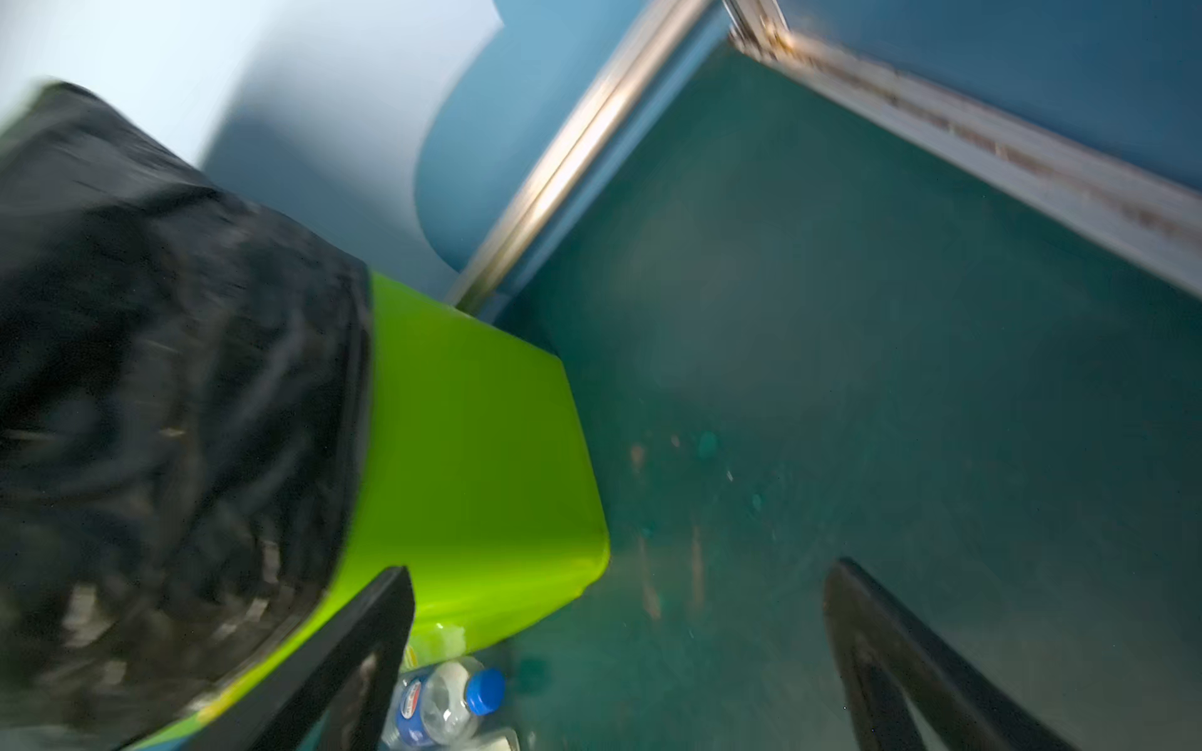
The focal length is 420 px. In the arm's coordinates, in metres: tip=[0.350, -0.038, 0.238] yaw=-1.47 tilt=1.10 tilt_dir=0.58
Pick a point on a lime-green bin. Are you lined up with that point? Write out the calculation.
Lime-green bin: pixel (477, 507)
Going straight down, the gripper lands at: (852, 568)
Offset right in the image ~ -0.185 m
Offset up in the image ~ 0.035 m
Image right, in the arm's axes = (cos(yaw), sin(yaw)) = (cos(-1.47), sin(-1.47)) = (0.101, -0.995)
Image up, in the arm's axes = (-sin(yaw), cos(yaw)) = (0.995, 0.101)
Move = offset right * image right + offset up * image up = -0.185 * (0.101, -0.995) + 0.035 * (0.995, 0.101) = (0.016, 0.188) m
New position = tip + move = (0.350, -0.038) + (0.016, 0.188) = (0.366, 0.150) m
Length of the move = sqrt(0.016**2 + 0.188**2) = 0.189 m
Lined up (within 0.02 m)? 0.189 >= 0.02, so no
